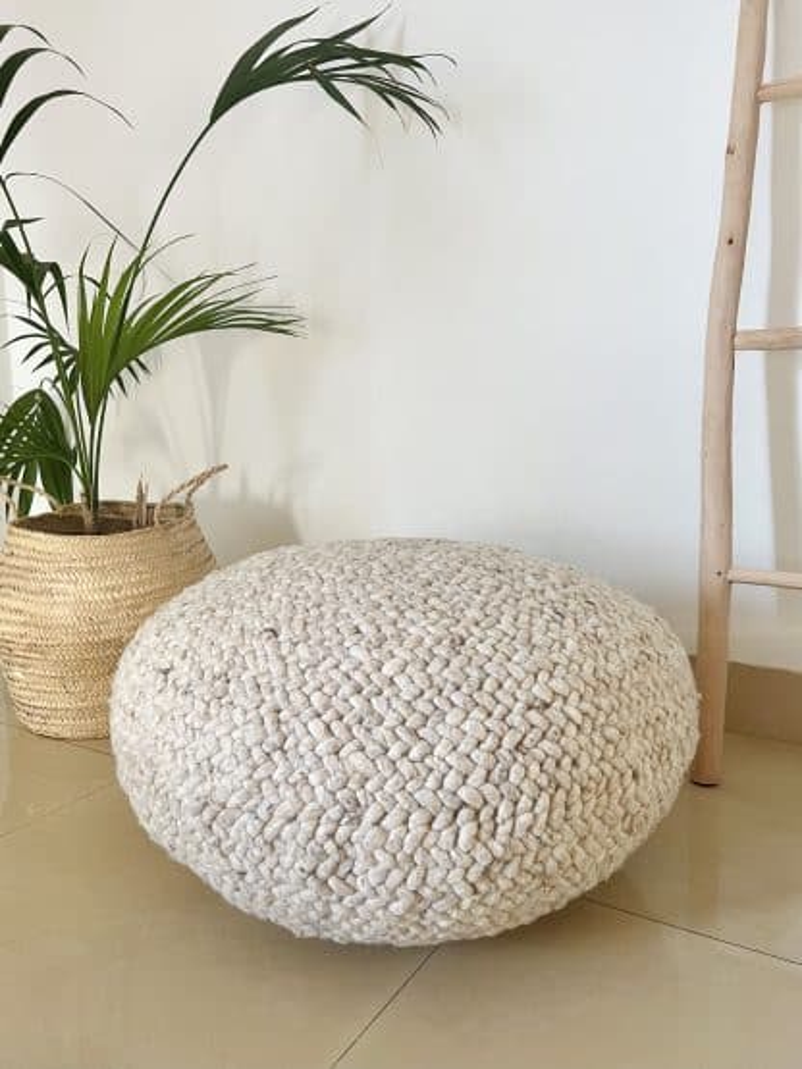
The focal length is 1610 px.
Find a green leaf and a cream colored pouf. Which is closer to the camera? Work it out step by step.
Green leaf: at (330, 72), depth ≈ 220.9 cm
Cream colored pouf: at (401, 736), depth ≈ 164.3 cm
Comparison: 164.3 < 220.9
Answer: cream colored pouf
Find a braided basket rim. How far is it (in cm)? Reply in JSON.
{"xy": [106, 509], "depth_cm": 245.1}
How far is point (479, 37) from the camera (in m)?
2.265
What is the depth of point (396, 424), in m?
2.433
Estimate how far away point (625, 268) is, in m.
2.214
